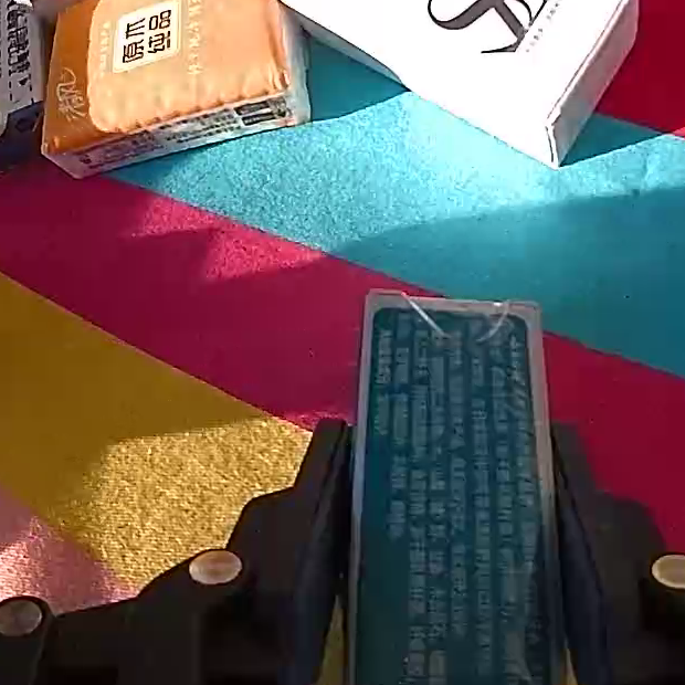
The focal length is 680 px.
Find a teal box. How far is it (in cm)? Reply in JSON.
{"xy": [456, 629], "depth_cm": 8.2}
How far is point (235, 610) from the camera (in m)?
0.070
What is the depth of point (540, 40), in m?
0.148
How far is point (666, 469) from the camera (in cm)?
12.0
